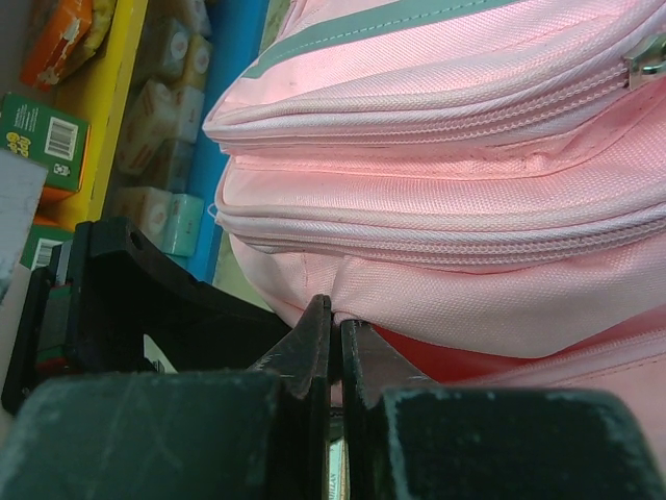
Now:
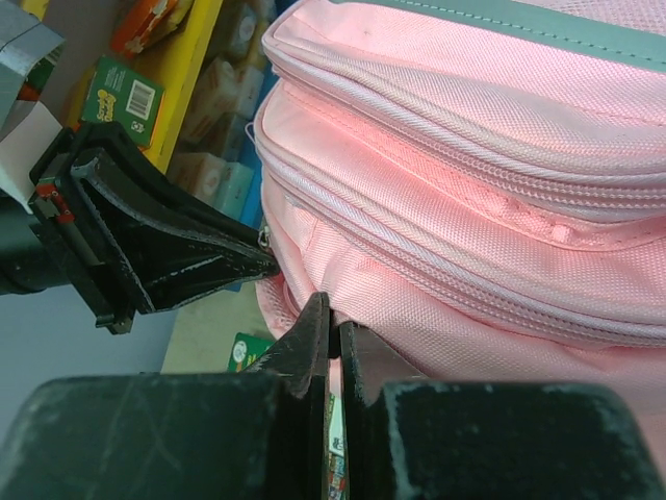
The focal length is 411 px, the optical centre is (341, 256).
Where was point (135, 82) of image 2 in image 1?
[52, 120]
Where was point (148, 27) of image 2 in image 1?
[61, 55]
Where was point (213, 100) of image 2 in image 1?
[151, 127]
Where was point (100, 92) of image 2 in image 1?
[10, 135]
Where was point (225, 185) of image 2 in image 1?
[173, 220]
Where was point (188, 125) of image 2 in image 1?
[127, 157]
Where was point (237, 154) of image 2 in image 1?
[184, 185]
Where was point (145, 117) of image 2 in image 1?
[69, 157]
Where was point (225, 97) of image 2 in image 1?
[163, 123]
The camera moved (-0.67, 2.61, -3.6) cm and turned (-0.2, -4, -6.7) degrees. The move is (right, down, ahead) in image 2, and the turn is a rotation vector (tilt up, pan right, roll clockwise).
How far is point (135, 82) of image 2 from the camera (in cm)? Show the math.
Match in image 1: (52, 120)
Lens distortion: small
With the camera's turn undone = (52, 120) rotated by (0.2, 4, 6.7) degrees = (109, 95)
Disparity in x = 109 - 135 = -26 px
Pixels from centre = 109 - 341 = -232 px
Depth = (focal length * move right - pixels from centre * move ahead) / disparity = (411 * (-0.67) - (-232) * (-3.6)) / (-26) = (-275.37 - 835.2) / (-26) = -1110.57 / (-26) = 42.7 cm
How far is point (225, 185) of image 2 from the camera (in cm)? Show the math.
Match in image 1: (173, 220)
Lens distortion: small
With the camera's turn undone = (173, 220) rotated by (0.2, 4, 6.7) degrees = (211, 202)
Disparity in y = 202 - 185 = 17 px
Pixels from centre = 202 - 256 = -54 px
Depth = (focal length * move down - pixels from centre * move ahead) / disparity = (411 * 2.61 - (-54) * (-3.6)) / 17 = (1072.71 - 194.4) / 17 = 878.31 / 17 = 51.7 cm
